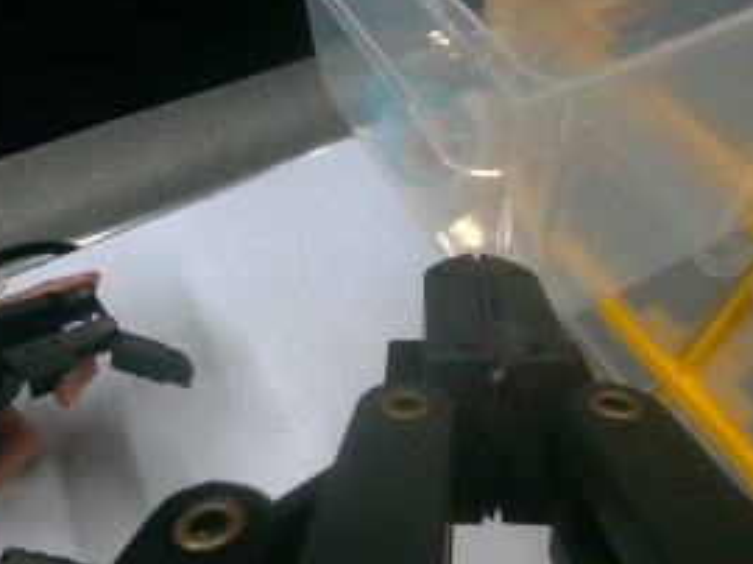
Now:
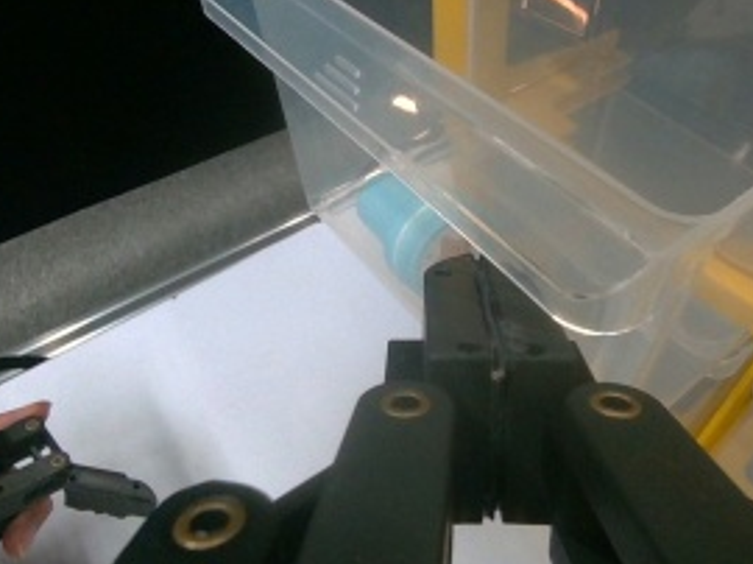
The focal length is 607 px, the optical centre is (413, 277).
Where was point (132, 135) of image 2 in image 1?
[169, 47]
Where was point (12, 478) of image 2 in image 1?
[66, 335]
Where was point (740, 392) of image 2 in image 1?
[742, 295]
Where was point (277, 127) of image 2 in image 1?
[313, 51]
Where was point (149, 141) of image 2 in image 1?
[185, 55]
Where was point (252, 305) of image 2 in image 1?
[284, 210]
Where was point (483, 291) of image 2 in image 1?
on the gripper
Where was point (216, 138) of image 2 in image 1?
[251, 57]
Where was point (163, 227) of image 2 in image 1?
[193, 144]
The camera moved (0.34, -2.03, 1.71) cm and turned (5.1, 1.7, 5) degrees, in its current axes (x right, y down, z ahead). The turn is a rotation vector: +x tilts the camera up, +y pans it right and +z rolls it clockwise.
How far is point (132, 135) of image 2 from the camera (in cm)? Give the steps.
In image 1: (169, 47)
Lens distortion: small
Without the rotation = (169, 47) rotated by (-5.1, -1.7, -5) degrees = (138, 127)
Parallax in y = 127 - 135 = -8 px, too small to triangulate
Estimated depth ≈ 122.2 cm
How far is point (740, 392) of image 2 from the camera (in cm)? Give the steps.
In image 1: (742, 295)
Lens distortion: small
Without the rotation = (742, 295) rotated by (-5.1, -1.7, -5) degrees = (723, 321)
Parallax in y = 321 - 392 = -71 px
Pixels from centre = 321 - 277 = 44 px
Depth = (focal length × move down - pixels from centre × move ahead) / parallax = (607 × (-2.03) - 44 × 1.71) / (-71) = (-1232.21 - 75.24) / (-71) = -1307.45 / (-71) = 18.4 cm
